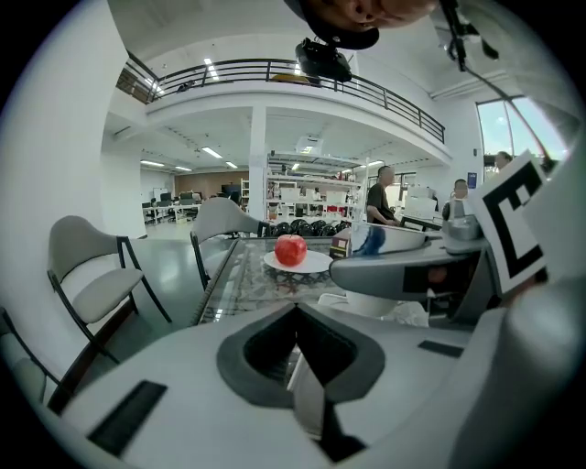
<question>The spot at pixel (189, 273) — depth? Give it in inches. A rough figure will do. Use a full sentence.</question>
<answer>Measured from the camera, the spot at pixel (189, 273) is 64 in away.</answer>
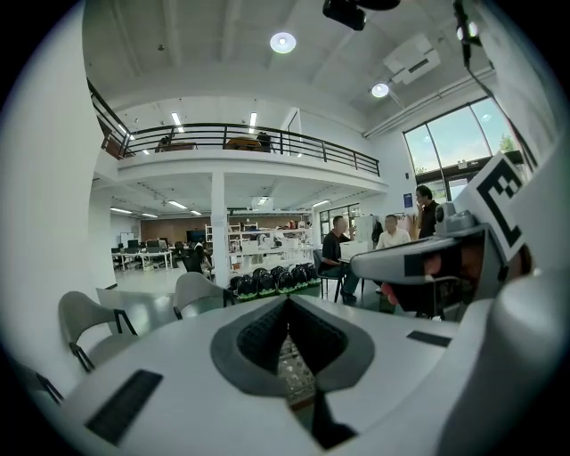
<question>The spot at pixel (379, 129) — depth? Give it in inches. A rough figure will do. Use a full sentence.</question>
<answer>Measured from the camera, the spot at pixel (379, 129) is 143 in away.</answer>
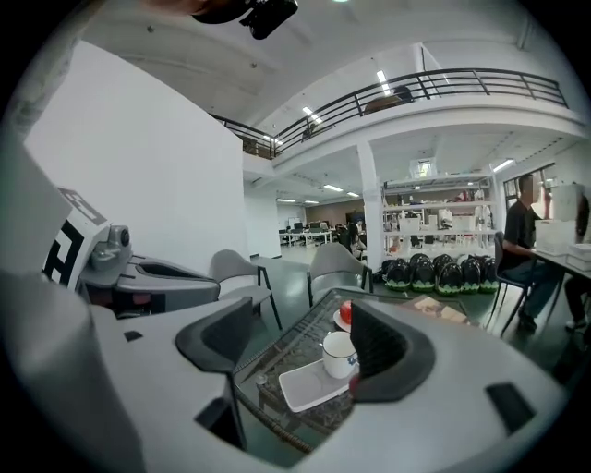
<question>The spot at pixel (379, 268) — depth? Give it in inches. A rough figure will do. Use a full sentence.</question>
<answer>Measured from the camera, the spot at pixel (379, 268) is 89 in away.</answer>
